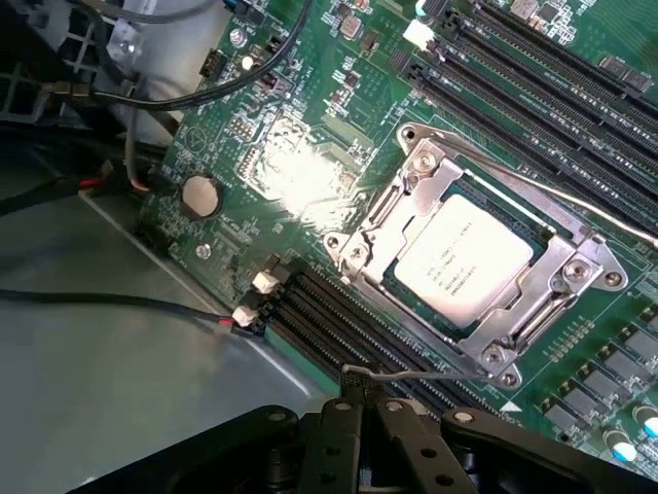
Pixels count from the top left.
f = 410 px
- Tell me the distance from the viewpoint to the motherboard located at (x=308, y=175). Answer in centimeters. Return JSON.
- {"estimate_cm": 17.8}
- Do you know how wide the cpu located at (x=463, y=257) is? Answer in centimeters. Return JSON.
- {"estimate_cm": 3.7}
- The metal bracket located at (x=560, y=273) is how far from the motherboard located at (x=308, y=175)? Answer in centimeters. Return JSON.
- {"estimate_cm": 10.8}
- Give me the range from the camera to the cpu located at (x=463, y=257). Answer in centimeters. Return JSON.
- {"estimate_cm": 15.6}
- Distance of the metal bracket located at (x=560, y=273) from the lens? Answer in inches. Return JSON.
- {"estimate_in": 5.9}
